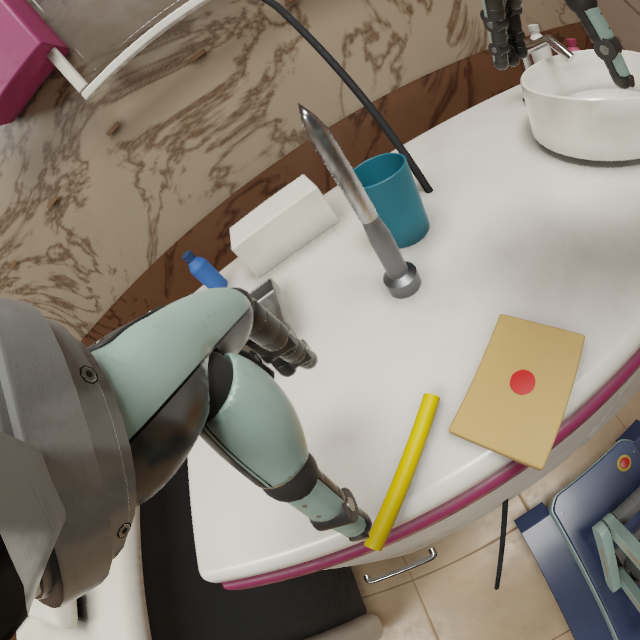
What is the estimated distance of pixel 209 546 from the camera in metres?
0.326

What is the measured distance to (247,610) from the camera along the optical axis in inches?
18.47

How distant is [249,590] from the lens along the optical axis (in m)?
0.520

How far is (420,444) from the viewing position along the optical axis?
273mm

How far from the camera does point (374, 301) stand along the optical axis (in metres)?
0.433

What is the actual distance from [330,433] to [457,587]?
934mm

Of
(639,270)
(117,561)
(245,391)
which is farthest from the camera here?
(117,561)

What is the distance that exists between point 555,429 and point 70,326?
4.548 feet

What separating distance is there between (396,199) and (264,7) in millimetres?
735

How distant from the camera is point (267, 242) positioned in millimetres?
589

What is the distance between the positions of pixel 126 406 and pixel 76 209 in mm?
1048

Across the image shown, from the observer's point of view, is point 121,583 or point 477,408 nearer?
point 477,408

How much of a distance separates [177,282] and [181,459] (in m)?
1.054

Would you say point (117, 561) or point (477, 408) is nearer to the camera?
point (477, 408)

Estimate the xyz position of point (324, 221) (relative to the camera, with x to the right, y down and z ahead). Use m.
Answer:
(0.009, -0.190, 0.594)

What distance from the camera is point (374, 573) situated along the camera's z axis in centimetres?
87.6

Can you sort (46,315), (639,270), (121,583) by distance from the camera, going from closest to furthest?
1. (639,270)
2. (121,583)
3. (46,315)

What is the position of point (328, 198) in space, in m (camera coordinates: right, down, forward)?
(0.019, -0.278, 0.694)

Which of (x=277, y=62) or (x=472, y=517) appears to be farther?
(x=277, y=62)

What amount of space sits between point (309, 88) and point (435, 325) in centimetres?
78.3

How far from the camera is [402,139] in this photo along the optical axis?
90.0 cm

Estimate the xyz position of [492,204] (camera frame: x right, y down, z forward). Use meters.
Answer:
(0.265, -0.177, 0.418)

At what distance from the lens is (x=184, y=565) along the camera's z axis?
17.58 inches
